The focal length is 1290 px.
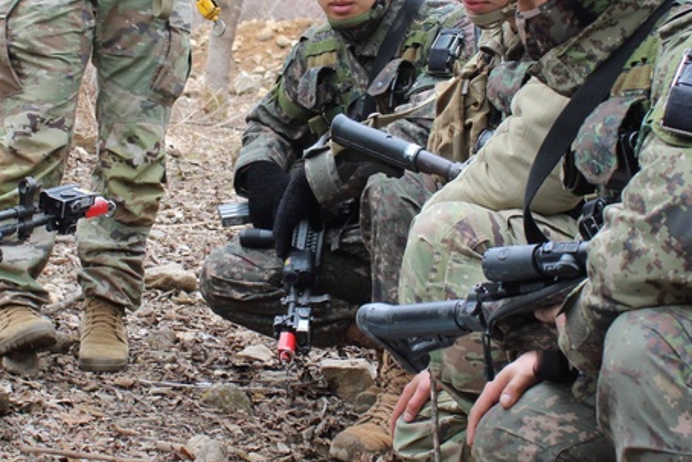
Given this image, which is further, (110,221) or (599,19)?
(110,221)

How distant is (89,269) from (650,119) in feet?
9.00

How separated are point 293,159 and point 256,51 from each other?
47.0 feet

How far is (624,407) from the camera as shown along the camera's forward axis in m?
2.54

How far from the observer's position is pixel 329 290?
464cm

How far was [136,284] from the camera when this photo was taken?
16.1ft

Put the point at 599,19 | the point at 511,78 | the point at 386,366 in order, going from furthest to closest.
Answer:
the point at 386,366 → the point at 511,78 → the point at 599,19

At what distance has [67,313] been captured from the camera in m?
5.47

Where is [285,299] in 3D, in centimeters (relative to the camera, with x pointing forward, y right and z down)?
(451, -21, 24)

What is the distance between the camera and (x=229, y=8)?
42.6 feet

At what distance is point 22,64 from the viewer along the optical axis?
4720mm

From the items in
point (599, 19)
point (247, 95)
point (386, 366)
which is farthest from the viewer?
point (247, 95)

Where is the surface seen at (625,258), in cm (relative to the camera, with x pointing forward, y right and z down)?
(253, 54, 5)

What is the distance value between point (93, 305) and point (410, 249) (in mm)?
1711

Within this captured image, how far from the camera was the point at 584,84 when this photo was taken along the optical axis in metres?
3.03

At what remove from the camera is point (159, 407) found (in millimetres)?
4425

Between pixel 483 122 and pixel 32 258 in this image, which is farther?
pixel 32 258

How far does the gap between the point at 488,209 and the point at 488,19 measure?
0.67m

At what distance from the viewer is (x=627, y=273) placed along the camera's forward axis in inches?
99.7

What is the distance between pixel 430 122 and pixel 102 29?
1424mm

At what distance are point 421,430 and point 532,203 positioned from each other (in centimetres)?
87

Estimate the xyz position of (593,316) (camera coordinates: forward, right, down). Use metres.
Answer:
(2.64, 0.50, 0.17)

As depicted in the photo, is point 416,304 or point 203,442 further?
point 203,442
